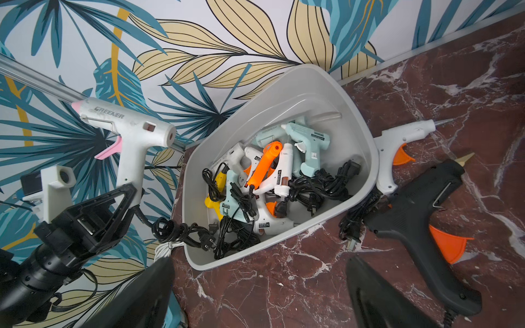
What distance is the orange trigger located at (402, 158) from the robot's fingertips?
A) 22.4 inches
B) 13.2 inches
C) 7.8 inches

B)

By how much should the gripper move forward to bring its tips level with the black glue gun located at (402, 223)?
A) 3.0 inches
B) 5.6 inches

B)

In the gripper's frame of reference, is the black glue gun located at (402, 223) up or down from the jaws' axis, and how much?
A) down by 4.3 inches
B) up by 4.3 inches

A)

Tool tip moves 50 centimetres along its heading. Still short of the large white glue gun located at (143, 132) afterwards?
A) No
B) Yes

A)

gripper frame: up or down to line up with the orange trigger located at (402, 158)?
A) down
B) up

A)

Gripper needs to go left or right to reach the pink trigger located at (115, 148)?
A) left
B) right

A)

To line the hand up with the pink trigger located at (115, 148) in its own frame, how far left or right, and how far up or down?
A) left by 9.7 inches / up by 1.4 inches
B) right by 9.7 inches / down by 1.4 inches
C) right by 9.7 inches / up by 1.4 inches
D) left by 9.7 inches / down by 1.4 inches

D)

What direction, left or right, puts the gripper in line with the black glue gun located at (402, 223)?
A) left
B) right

B)

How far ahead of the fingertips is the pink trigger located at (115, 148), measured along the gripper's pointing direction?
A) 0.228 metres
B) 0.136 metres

A)

